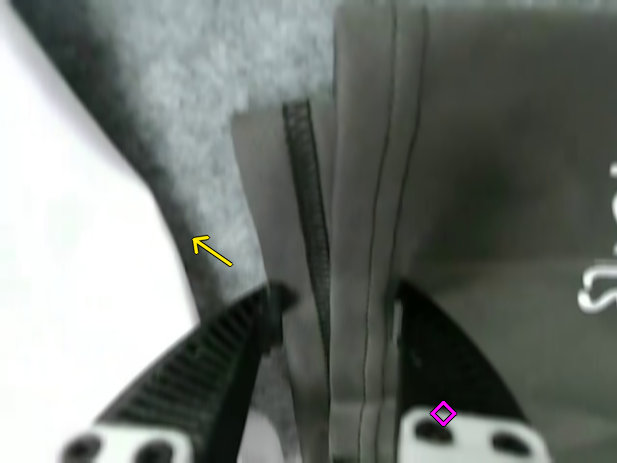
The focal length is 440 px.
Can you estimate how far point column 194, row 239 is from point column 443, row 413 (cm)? 7.4 centimeters
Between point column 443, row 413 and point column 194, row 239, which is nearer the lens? point column 443, row 413
